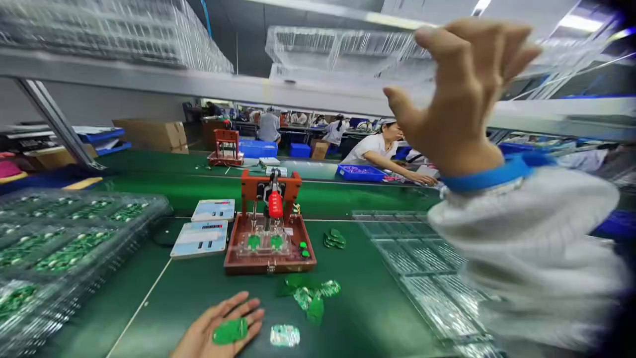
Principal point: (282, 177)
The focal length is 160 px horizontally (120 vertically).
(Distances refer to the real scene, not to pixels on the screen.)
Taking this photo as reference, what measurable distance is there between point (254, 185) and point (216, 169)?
1041mm

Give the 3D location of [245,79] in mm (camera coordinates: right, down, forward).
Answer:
(-74, -261, 311)

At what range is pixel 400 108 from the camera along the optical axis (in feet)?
0.51

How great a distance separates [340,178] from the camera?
1025 mm

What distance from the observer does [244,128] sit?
13.977 ft

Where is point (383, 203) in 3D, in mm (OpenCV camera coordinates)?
(783, 263, 1188)

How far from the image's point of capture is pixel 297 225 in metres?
0.47

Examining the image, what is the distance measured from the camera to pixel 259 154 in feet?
6.52

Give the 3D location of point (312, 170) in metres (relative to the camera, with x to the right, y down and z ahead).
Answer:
(0.222, -0.062, 1.134)

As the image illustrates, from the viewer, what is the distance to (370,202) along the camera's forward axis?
123.2 centimetres

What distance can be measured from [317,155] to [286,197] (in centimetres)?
340.6

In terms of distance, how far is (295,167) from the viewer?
1152 millimetres

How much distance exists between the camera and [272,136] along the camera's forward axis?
11.899 ft

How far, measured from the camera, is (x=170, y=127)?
6.584 ft

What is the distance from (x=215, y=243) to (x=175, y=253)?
88 mm
